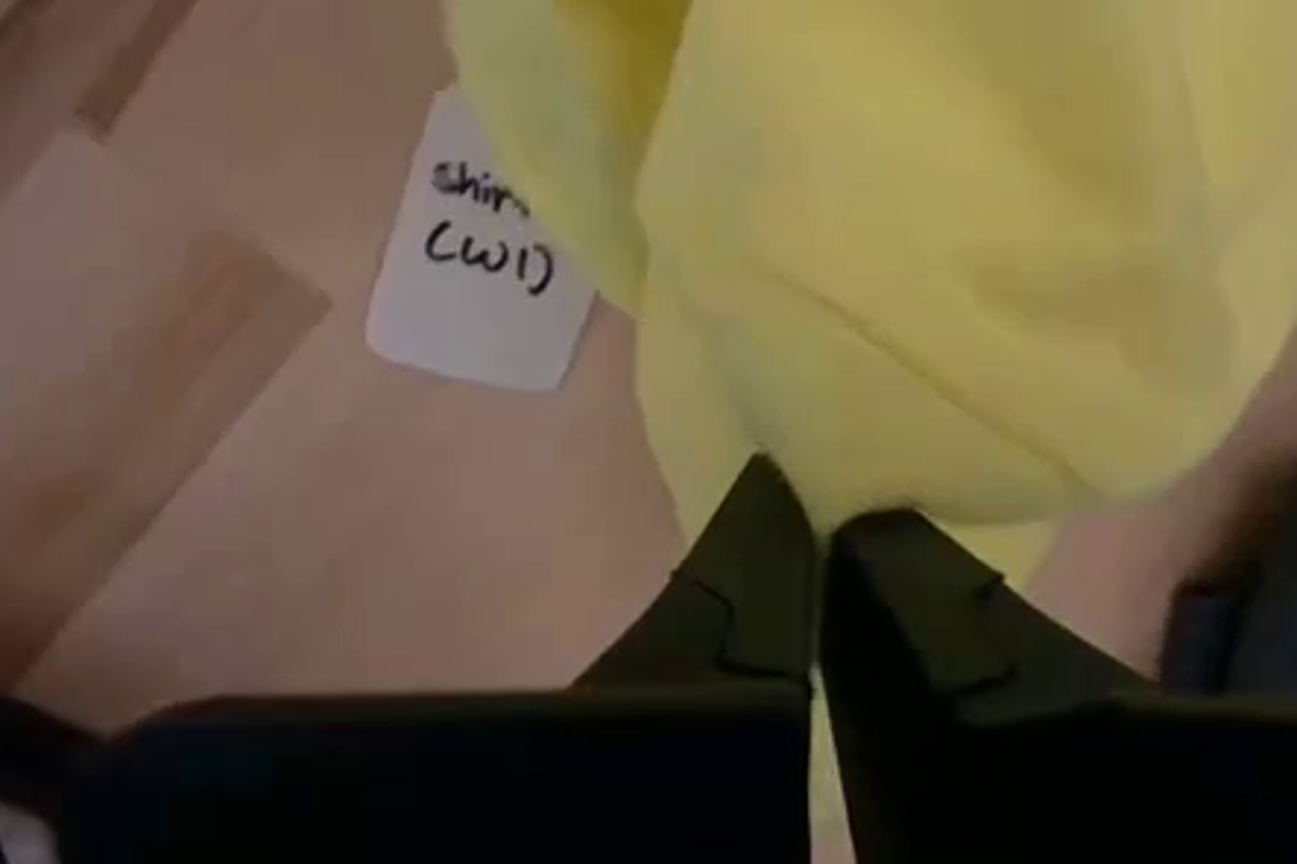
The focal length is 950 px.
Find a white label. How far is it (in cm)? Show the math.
Position in the image: (484, 276)
Endpoints: (398, 216), (577, 272)
Apparent span = √((577 - 398)² + (272 - 216)²) = 188 px
True span ≈ 3.1 cm
Distance from the camera = focal length · true span / apparent span = 950 · 3.1 / 188 = 15.7 cm
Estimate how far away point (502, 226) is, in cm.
16.0
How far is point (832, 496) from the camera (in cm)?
9.3
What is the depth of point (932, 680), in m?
0.063
